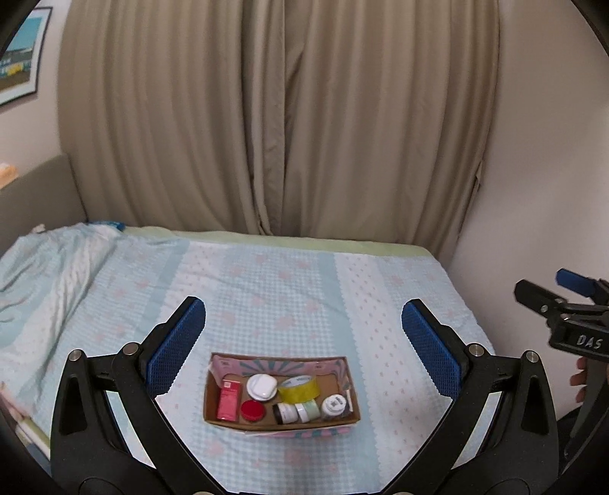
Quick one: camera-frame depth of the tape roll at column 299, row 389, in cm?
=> 39.6 cm
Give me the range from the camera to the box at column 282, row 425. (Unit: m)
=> 0.325 m
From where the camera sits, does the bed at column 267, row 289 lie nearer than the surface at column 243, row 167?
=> yep
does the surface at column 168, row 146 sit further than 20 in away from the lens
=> yep
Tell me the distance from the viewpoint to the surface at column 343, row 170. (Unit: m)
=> 0.851 m
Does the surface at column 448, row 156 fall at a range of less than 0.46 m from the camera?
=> nope
